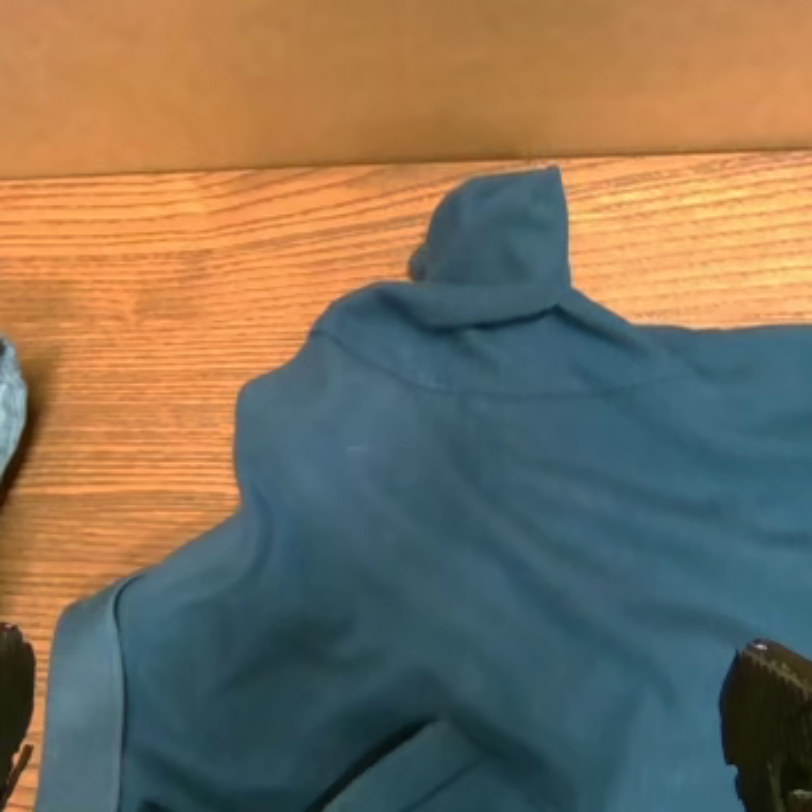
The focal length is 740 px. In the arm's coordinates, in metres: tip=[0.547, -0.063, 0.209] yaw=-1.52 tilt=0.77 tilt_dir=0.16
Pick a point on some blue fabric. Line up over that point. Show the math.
Blue fabric: at (569, 495)
Going straight down, the gripper lands at: (433, 652)
Offset right in the picture ~ 0.055 m
Offset up in the picture ~ 0.061 m
Picture right, in the arm's axes = (cos(yaw), sin(yaw)) = (cos(-1.52), sin(-1.52)) = (0.051, -0.999)
Picture up, in the arm's axes = (-sin(yaw), cos(yaw)) = (0.999, 0.051)
Move = offset right * picture right + offset up * picture up = 0.055 * (0.051, -0.999) + 0.061 * (0.999, 0.051) = (0.064, -0.052) m
Target = tip + move = (0.547, -0.063) + (0.064, -0.052) = (0.611, -0.115) m
Distance to move = sqrt(0.064**2 + (-0.052)**2) = 0.082 m
Lined up before the move (within 0.02 m)? 0.082 >= 0.02, so no
